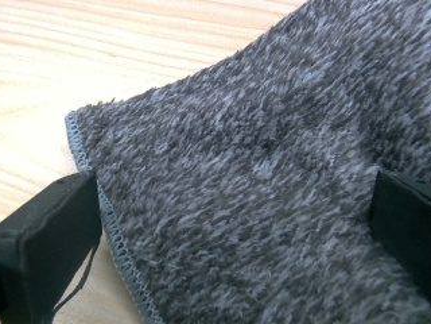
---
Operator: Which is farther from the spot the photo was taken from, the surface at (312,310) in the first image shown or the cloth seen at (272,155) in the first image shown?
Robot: cloth seen at (272,155) in the first image shown
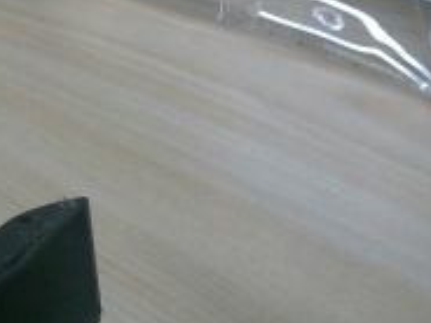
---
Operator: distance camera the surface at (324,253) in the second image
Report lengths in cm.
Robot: 14.8
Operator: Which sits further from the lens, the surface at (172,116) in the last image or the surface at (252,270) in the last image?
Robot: surface at (172,116) in the last image
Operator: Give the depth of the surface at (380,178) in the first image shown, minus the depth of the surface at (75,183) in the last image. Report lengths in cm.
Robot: -11.4
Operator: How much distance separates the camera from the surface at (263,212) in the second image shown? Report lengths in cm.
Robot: 16.3
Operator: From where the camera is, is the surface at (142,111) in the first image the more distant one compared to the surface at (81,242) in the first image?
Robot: Yes.
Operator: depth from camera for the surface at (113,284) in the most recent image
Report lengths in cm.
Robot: 16.3
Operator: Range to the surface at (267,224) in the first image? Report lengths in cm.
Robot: 8.7
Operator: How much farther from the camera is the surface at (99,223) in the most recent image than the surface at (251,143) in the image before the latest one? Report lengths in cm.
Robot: 7.2
